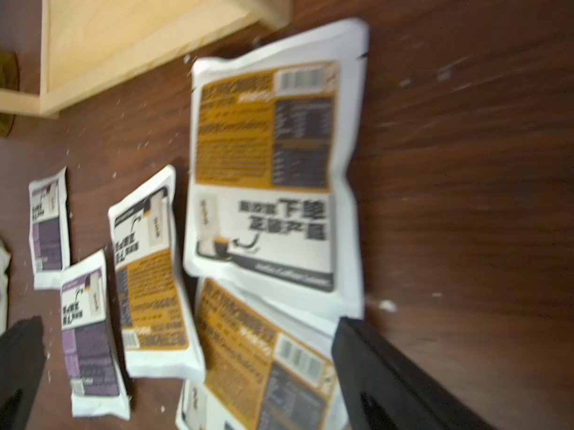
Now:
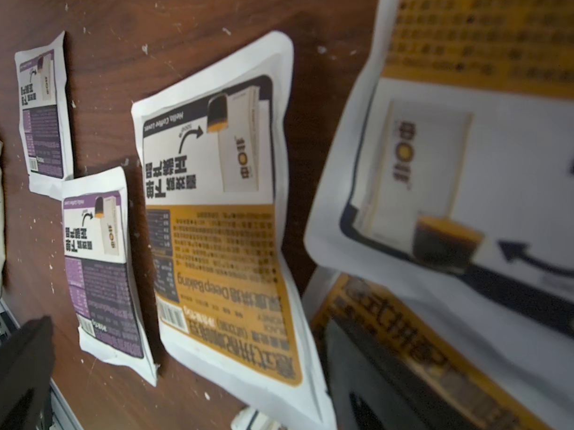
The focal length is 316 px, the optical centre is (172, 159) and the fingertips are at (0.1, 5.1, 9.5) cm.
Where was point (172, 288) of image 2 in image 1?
[129, 317]
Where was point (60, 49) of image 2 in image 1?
[63, 178]
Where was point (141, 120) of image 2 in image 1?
[113, 217]
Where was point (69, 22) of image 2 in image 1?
[69, 161]
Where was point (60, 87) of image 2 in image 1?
[62, 204]
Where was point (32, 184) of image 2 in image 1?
[36, 282]
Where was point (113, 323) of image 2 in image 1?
[97, 373]
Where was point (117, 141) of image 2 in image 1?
[99, 235]
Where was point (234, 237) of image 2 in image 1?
[154, 270]
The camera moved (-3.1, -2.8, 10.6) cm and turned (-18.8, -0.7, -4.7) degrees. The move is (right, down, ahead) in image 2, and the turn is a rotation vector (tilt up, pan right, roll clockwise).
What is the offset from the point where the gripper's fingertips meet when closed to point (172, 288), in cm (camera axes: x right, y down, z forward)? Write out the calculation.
In image 1: (129, 317)
Lens distortion: small
Without the rotation = (129, 317) rotated by (18.8, 0.7, 4.7) degrees = (129, 199)
Parallax in y = 199 - 288 = -89 px
Pixels from centre = 199 - 159 = 40 px
Depth = (focal length * move down - pixels from centre * move ahead) / parallax = (316 * (-2.8) - 40 * 10.6) / (-89) = (-884.8 - 424) / (-89) = -1308.8 / (-89) = 14.7 cm
Right of the camera ~ 0.0 cm
Down from the camera ~ 5.6 cm
From the fingertips = (right, down, depth) - fingertips = (0.0, 5.6, 14.7) - (0.1, 5.1, 9.5) = (-0.1, 0.5, 5.2) cm
Would the fingertips close on that exact spot? no
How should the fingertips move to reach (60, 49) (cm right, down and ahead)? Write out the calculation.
In image 1: (63, 178)
Lens distortion: small, but non-square pixels can throw off triangulation
Depth by eye ~ 23.8 cm
Right of the camera ~ -8.5 cm
Down from the camera ~ -7.8 cm
From the fingertips = (right, down, depth) - fingertips = (-8.5, -7.8, 23.8) - (0.1, 5.1, 9.5) = (-8.6, -12.9, 14.3) cm
Would the fingertips close on that exact spot? no
